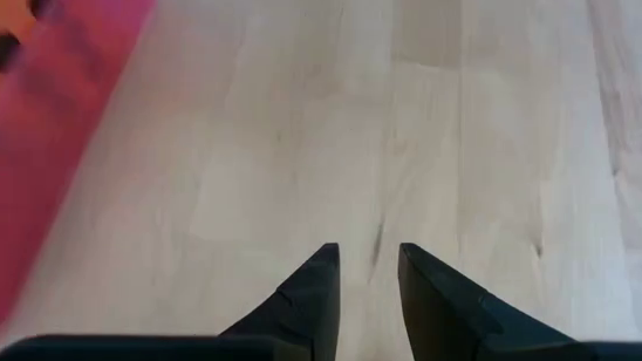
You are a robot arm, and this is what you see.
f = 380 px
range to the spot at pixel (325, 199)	228 mm
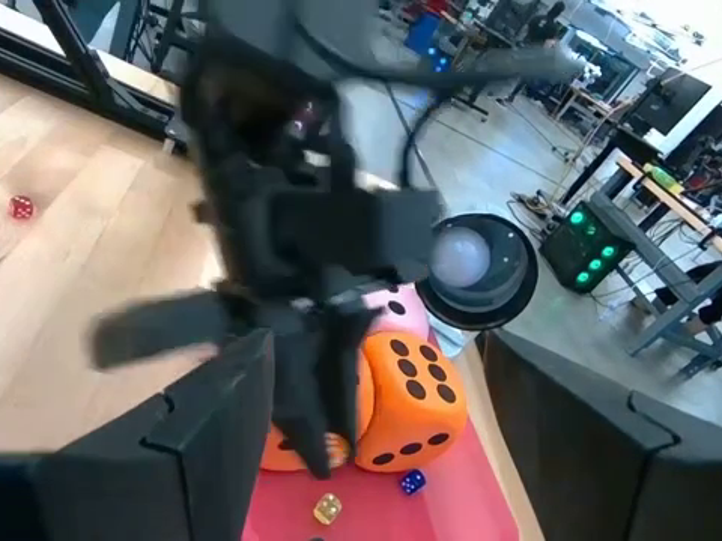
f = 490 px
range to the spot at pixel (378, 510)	351 mm
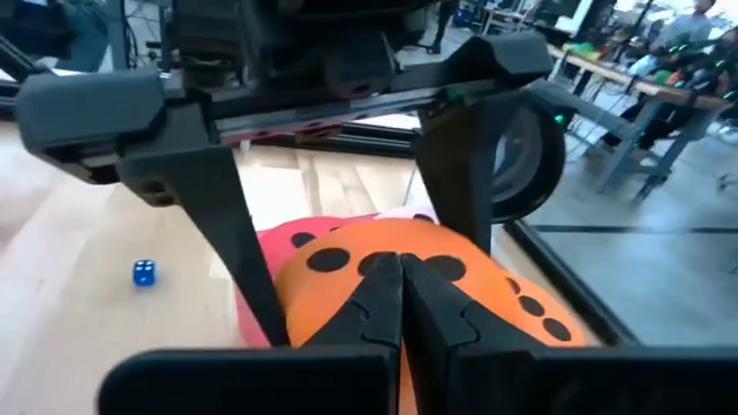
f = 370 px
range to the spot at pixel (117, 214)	335 mm
